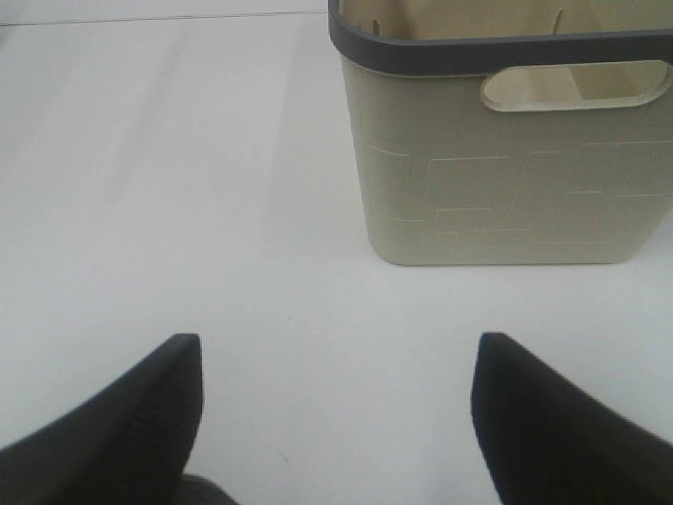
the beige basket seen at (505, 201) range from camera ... 35.9 cm
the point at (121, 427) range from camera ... 7.9 cm
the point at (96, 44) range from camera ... 67.8 cm
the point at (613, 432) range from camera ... 7.8 cm
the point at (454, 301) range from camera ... 41.0 cm
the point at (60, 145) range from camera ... 55.8 cm
